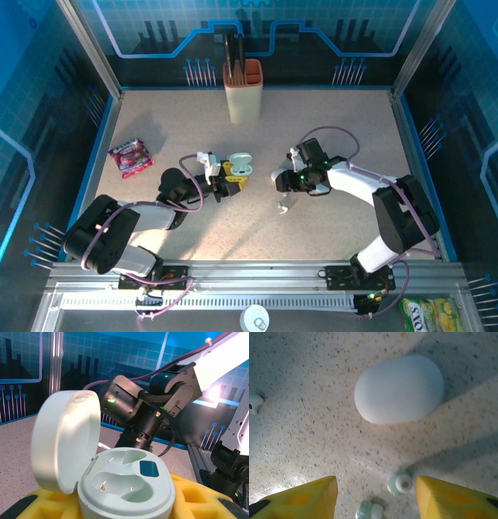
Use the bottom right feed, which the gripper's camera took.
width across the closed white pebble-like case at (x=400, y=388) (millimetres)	40
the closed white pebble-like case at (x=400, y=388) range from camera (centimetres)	9.2
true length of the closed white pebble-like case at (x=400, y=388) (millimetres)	58
